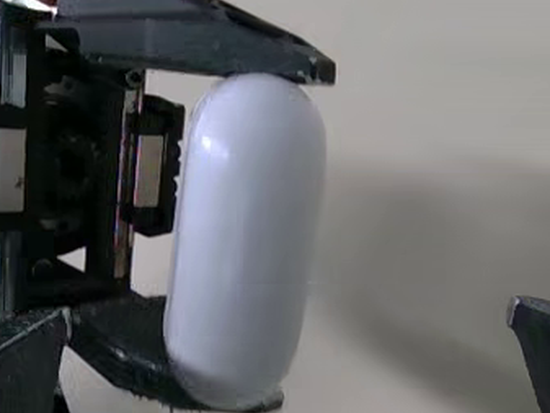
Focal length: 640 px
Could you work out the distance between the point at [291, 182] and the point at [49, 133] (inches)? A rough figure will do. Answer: 3 in
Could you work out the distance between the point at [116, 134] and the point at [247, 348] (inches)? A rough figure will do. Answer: 3 in
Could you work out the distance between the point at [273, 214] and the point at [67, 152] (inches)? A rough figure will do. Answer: 3 in
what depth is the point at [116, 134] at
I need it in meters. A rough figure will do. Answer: 0.16 m
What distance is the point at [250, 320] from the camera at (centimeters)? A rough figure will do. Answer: 9 cm
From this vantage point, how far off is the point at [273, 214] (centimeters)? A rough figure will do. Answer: 9 cm
